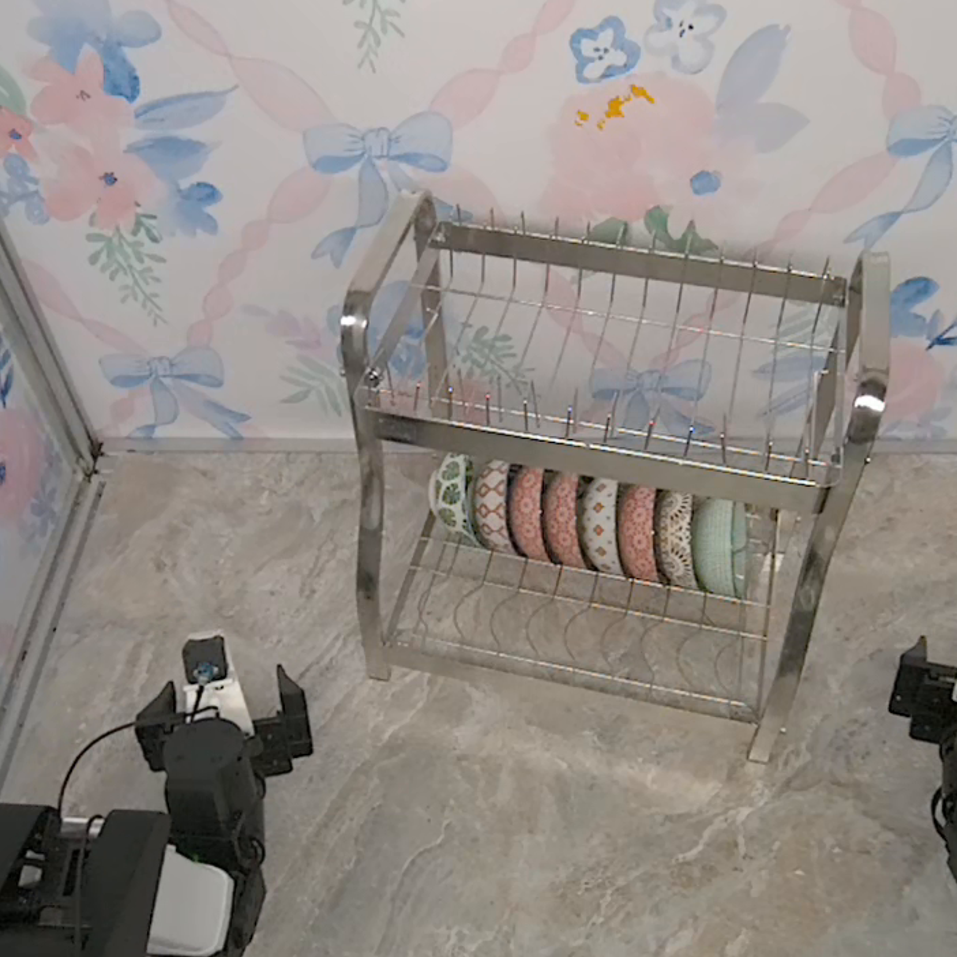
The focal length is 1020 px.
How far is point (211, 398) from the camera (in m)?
1.218
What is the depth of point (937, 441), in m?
1.274
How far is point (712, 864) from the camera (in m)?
0.907
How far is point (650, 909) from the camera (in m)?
0.881
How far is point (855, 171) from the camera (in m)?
1.002
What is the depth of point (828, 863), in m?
0.911
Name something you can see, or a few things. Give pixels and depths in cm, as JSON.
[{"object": "maroon patterned white bowl", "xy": [675, 507], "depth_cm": 100.7}, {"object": "green leaf pattern bowl", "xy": [451, 492], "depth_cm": 102.6}, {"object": "blue triangle pattern bowl", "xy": [494, 517], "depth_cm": 102.6}, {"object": "black floral bowl", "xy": [525, 495], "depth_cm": 102.1}, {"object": "black floral bowl", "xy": [635, 518], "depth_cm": 100.1}]
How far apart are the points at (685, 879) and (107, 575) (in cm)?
68.7
